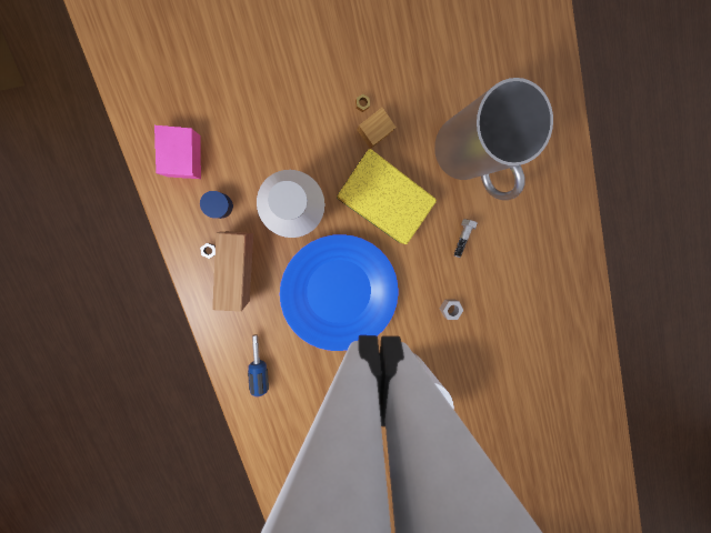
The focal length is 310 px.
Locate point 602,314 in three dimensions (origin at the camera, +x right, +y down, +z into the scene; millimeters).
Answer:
(382, 75, 477)

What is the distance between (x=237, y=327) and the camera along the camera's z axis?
0.400 m

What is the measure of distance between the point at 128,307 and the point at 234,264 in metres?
1.166

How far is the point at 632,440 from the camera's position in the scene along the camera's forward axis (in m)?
1.667

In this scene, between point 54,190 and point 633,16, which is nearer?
point 54,190

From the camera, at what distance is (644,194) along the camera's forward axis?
4.831 ft

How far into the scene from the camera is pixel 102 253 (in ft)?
3.851

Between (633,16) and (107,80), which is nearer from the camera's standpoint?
(107,80)

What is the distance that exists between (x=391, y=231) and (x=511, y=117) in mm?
191

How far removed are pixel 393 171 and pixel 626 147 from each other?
1.653 metres

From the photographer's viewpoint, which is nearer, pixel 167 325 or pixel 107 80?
pixel 107 80

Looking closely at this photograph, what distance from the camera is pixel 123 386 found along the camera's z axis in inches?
49.26

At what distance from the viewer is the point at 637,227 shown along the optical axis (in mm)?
1490

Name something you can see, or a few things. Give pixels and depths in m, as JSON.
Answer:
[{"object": "nut", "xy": [203, 250], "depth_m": 0.375}, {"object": "plate", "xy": [338, 291], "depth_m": 0.409}, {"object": "block", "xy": [232, 270], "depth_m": 0.342}, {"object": "sponge", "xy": [386, 198], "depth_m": 0.378}, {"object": "screwdriver", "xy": [257, 372], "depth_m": 0.388}, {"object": "cylinder", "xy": [216, 204], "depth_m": 0.355}]

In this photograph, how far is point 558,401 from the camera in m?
0.488

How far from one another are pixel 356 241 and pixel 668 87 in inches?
75.87

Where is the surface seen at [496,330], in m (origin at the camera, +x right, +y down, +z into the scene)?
(0.207, 0.094, 0.455)

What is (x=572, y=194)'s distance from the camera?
17.42 inches
